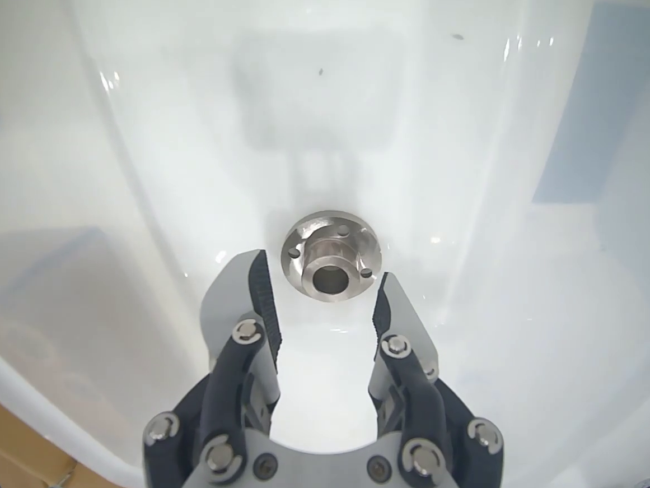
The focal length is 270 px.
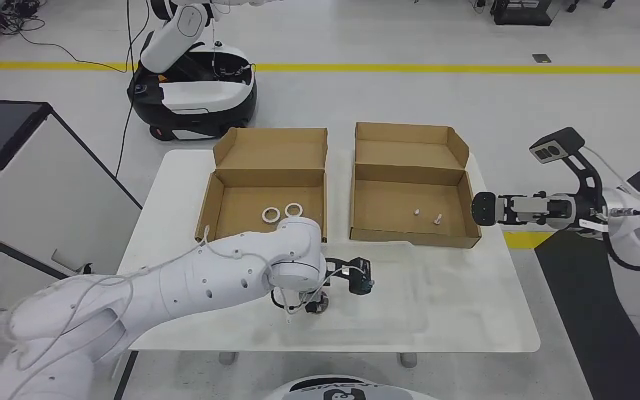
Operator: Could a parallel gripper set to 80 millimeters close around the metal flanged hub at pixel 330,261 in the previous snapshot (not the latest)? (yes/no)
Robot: yes
